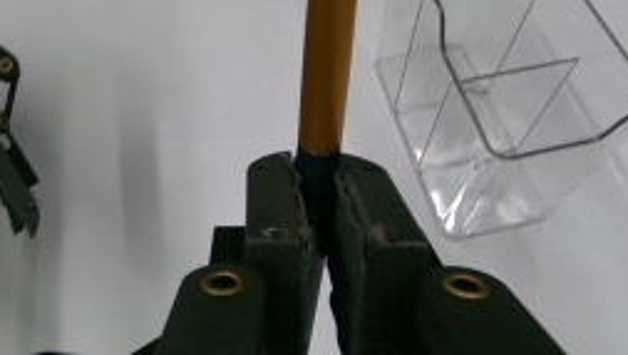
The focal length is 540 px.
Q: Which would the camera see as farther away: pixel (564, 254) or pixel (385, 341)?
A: pixel (564, 254)
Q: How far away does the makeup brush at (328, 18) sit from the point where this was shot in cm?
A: 8.4
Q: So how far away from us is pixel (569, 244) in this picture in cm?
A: 29.3
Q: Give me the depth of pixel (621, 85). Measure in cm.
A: 22.6
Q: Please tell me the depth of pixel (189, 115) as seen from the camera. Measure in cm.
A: 32.0
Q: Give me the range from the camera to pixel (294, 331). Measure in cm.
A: 8.1
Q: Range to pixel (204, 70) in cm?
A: 33.6
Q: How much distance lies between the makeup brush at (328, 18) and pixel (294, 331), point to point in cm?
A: 4.8
